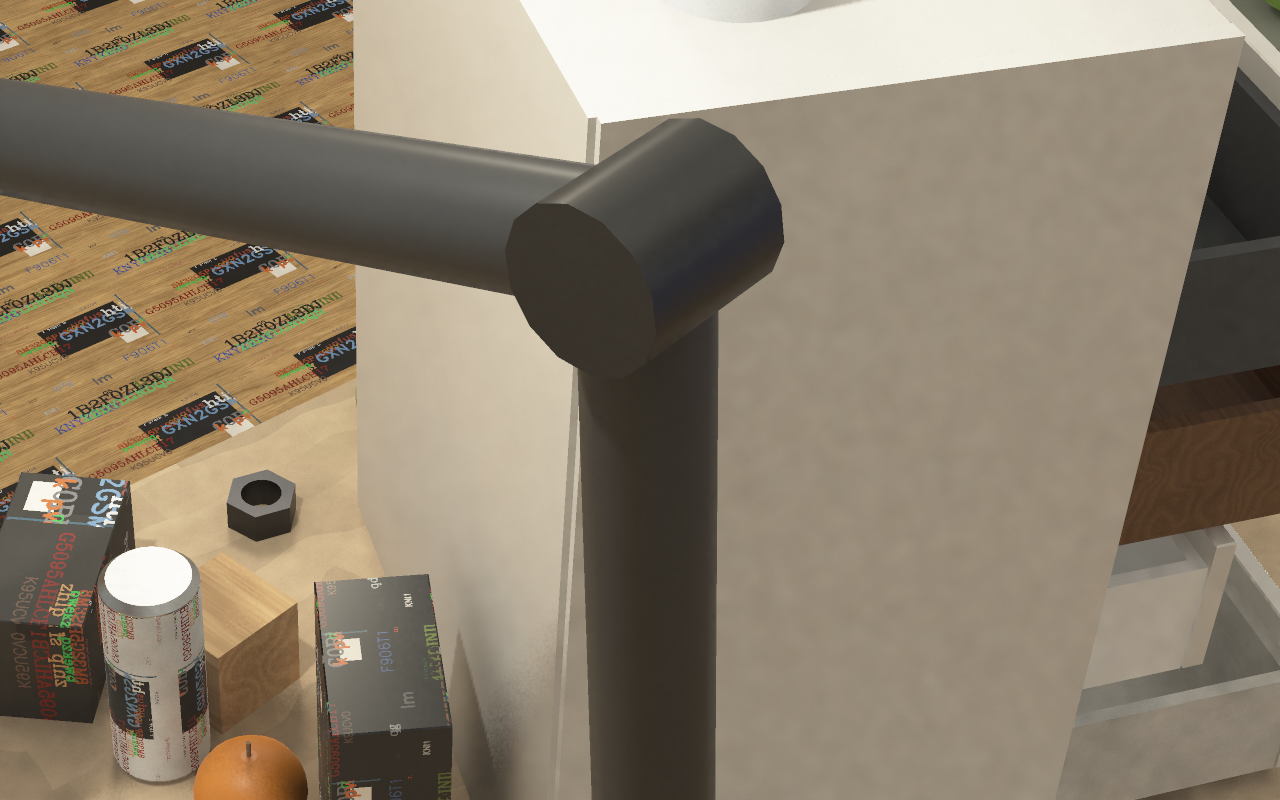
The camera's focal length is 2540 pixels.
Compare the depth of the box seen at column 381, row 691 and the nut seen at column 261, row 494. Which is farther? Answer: The nut.
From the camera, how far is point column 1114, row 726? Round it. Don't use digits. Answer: One hundred thirty-six centimetres.
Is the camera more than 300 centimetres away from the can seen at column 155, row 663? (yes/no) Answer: No.
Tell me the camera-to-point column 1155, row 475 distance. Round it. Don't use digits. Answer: One hundred twenty-four centimetres.
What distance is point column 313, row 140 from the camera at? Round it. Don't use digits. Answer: Eighty-six centimetres.
